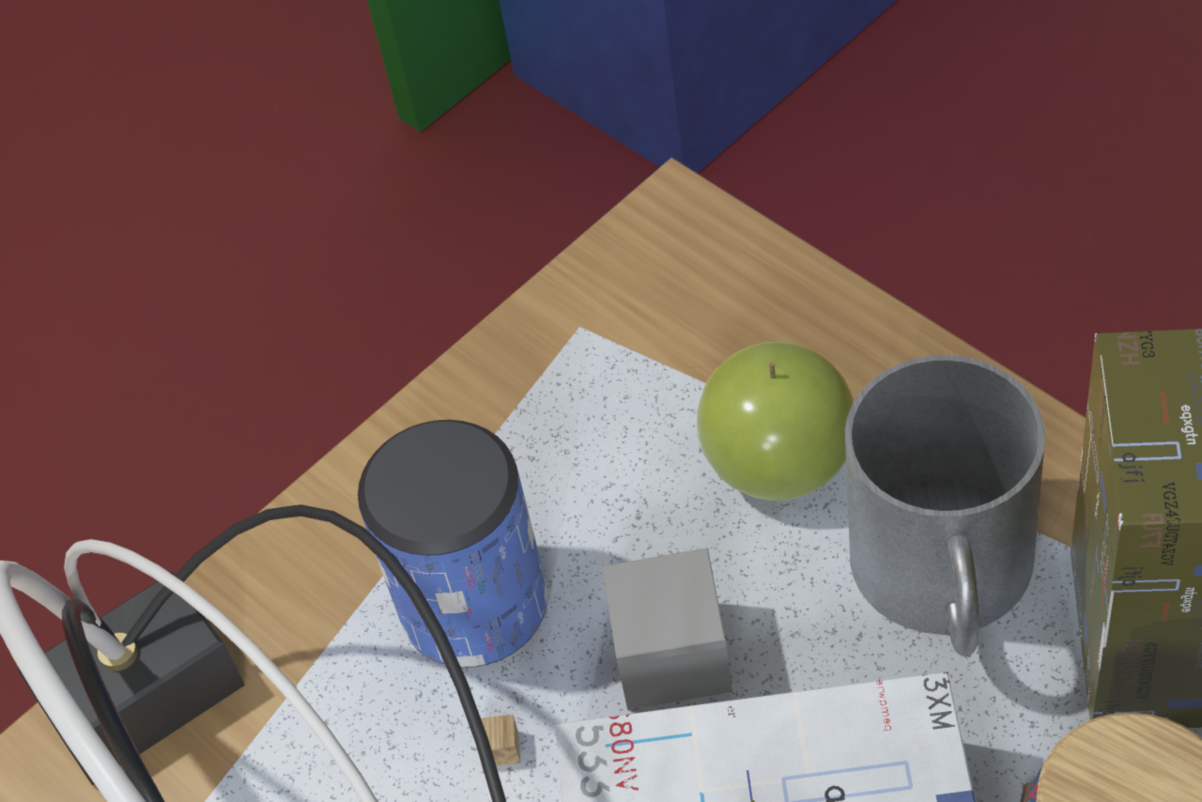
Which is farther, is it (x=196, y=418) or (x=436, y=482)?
(x=196, y=418)

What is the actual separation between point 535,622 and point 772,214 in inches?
44.67

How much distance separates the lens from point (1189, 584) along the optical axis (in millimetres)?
893

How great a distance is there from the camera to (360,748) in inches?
40.73

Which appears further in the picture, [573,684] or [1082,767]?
[573,684]

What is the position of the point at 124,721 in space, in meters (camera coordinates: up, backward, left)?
(-0.150, -1.020, 0.223)

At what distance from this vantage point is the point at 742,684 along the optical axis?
1.032 metres

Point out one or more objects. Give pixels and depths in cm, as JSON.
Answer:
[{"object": "can", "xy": [456, 538], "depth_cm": 96.7}, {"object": "cube", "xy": [667, 628], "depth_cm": 99.6}]

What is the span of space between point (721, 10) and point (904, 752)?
1229 millimetres

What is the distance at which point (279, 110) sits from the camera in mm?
2293

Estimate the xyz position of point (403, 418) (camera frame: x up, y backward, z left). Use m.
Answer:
(-0.009, -1.149, 0.104)

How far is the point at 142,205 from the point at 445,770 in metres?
1.329

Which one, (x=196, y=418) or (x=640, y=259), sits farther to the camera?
(x=196, y=418)

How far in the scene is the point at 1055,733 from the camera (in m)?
0.999

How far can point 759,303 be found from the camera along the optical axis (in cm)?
116.8

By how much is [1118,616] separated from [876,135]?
131.3 cm

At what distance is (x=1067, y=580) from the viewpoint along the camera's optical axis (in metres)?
1.046

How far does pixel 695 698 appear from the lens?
1.030m
